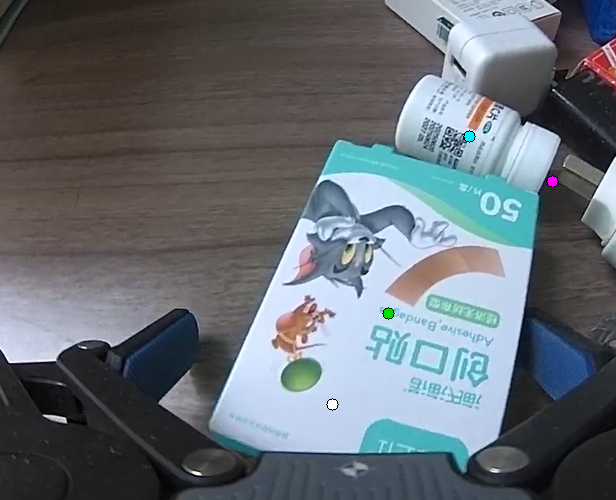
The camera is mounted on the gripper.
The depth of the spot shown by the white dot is 12 cm.
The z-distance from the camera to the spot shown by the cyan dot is 16 cm.
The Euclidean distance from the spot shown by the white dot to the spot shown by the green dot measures 3 cm.
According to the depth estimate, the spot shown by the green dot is 13 cm from the camera.
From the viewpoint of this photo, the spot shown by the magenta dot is 19 cm away.
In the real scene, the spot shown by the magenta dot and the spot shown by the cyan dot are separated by 5 cm, point to point.
